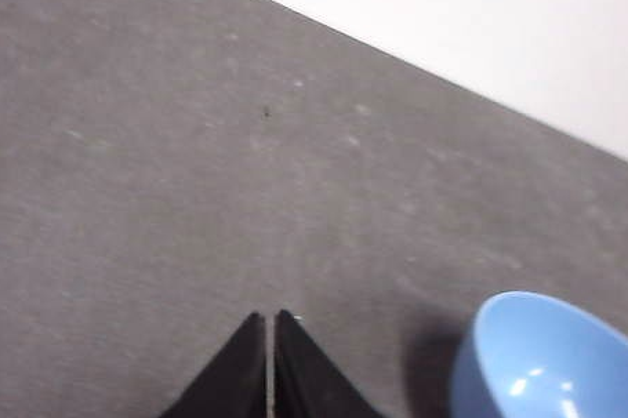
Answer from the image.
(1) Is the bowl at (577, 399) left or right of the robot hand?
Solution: For the bowl at (577, 399), it's right.
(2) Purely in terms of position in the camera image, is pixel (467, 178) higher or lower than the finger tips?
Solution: Pixel (467, 178) is higher in the camera image.
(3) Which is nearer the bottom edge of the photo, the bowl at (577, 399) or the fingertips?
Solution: The bowl at (577, 399) is closer to the bottom edge than the fingertips.
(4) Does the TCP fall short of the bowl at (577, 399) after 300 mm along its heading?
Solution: no
